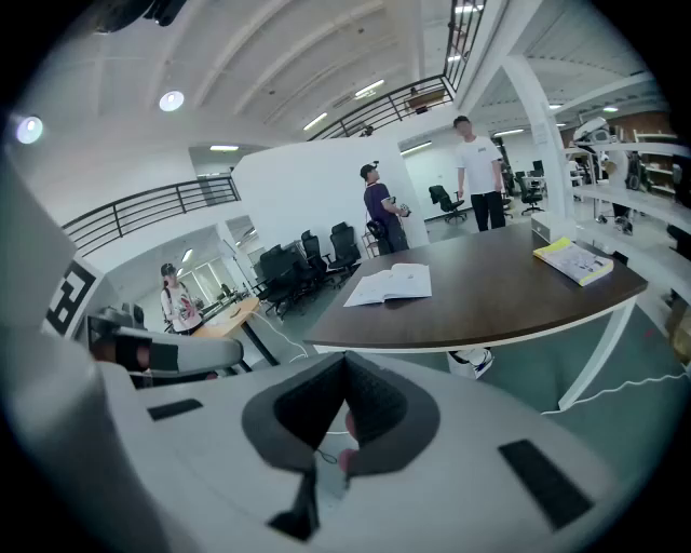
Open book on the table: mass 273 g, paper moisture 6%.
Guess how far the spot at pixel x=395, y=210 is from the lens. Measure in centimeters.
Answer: 180
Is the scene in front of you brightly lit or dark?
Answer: Brightly lit
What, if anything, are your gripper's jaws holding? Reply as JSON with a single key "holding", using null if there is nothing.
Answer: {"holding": null}
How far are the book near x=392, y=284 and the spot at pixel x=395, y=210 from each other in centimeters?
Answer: 146
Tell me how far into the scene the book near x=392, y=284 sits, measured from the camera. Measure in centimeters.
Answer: 64
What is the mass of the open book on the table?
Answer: 273 g
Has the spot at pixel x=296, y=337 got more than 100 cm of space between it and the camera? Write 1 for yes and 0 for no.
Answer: 1
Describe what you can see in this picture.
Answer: A fisheye view of an open, white-walled workspace shows a dark wooden table with an open book and a yellow-edged book on it, several people standing around, black office chairs, and a railed upper level.
